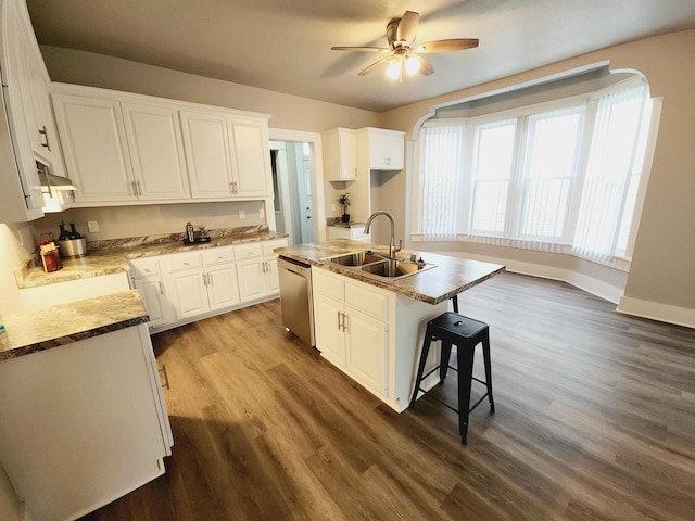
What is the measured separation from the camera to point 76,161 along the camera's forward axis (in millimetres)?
2576

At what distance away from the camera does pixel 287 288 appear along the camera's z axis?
9.17 ft

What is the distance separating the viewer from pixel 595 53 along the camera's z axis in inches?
120

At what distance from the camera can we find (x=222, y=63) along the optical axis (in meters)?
3.04

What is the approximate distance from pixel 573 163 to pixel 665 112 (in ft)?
4.36

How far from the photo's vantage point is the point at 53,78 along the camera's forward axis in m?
2.64

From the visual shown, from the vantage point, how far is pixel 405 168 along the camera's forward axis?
505 centimetres

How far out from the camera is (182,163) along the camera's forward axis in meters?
3.11

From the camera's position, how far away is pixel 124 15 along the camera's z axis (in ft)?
7.19

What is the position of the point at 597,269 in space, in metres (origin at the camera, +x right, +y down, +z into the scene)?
(3.40, 0.13, 3.89)

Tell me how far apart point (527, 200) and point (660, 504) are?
4.17 metres

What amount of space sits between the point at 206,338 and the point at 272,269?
45.0 inches

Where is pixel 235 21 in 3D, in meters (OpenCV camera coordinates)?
(-0.91, -1.93, 2.31)

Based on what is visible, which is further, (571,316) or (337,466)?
(571,316)

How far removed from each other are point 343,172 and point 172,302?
293cm

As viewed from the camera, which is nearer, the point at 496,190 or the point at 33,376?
the point at 33,376

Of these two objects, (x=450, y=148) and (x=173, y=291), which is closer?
(x=173, y=291)

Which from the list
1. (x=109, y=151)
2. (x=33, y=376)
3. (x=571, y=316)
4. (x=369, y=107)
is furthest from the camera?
(x=369, y=107)

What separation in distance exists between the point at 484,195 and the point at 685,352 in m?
3.27

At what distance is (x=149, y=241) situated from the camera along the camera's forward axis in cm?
327

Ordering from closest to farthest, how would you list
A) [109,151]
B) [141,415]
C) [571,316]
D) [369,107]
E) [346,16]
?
[141,415] < [346,16] < [109,151] < [571,316] < [369,107]

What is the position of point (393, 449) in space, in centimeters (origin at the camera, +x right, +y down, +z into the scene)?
(27, 110, 167)

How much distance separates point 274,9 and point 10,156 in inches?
77.2
